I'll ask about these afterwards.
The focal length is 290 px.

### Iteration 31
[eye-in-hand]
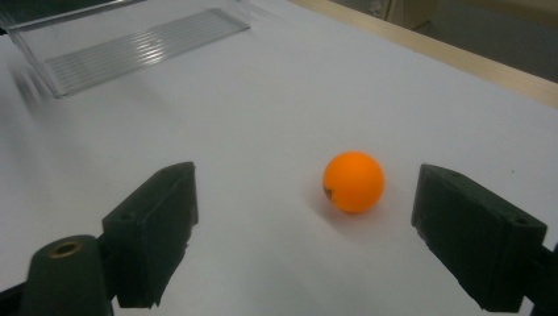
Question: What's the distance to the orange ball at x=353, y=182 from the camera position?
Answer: 18.0 centimeters

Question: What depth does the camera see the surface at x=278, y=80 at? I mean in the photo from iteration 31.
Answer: 31.2 centimeters


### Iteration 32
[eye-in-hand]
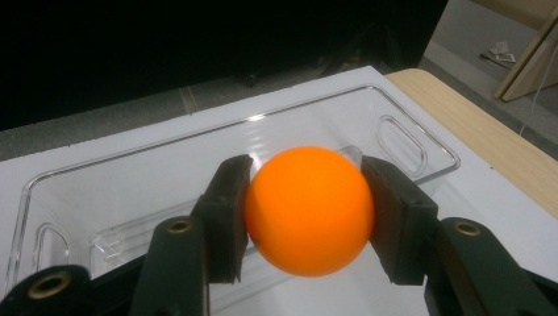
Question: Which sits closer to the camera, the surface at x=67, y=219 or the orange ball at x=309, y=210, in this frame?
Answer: the orange ball at x=309, y=210

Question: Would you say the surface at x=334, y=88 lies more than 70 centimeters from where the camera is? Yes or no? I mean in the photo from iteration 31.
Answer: no

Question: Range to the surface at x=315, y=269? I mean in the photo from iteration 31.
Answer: 17.6 centimeters

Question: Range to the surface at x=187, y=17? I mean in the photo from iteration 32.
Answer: 106.1 centimeters

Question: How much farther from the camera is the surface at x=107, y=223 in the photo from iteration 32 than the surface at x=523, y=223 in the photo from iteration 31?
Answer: 16.0 centimeters

